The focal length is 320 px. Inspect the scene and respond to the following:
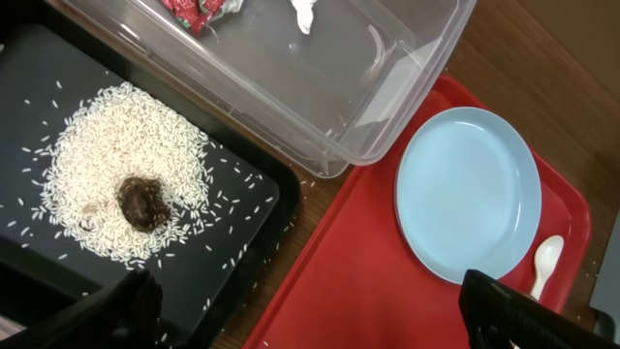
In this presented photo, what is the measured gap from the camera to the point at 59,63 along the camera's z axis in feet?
0.823

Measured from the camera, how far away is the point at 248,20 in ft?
0.956

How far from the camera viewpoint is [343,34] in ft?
1.049

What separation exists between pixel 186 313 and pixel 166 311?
1.6 cm

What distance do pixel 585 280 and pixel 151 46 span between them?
55.6 cm

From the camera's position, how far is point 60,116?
0.814ft

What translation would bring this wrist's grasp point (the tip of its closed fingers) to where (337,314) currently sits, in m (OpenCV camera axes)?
(0.026, 0.099, 0.205)

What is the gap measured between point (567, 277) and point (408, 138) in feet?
0.847

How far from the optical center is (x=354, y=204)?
1.023ft

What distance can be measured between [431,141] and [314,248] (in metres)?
0.171

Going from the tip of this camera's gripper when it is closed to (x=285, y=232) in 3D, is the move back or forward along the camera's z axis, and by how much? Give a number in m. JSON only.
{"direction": "forward", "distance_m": 0.198}

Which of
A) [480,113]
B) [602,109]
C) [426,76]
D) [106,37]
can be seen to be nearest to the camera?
[426,76]

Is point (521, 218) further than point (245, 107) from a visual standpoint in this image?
Yes

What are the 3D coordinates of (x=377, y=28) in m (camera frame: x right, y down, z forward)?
(0.070, -0.155, 0.330)

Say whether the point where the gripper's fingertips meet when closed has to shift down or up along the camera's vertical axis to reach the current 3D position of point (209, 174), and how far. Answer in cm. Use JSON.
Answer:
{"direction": "up", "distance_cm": 3.4}

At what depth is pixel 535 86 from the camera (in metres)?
0.392

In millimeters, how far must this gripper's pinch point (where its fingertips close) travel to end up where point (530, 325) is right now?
56

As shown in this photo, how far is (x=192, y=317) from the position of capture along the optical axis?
0.266m

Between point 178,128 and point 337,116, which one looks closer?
point 178,128

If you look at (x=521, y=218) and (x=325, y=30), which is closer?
(x=325, y=30)

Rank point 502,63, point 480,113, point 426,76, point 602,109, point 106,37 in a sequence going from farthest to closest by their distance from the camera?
point 602,109, point 502,63, point 480,113, point 106,37, point 426,76

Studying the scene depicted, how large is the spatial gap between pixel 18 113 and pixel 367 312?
1.125 ft

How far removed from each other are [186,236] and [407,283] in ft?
0.725

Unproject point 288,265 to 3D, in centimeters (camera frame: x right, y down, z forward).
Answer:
(-2.1, 8.3, 29.2)

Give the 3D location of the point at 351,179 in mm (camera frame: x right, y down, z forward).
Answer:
(39, 4, 305)

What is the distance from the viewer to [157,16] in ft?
0.601

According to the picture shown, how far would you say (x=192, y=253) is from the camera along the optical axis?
0.881ft
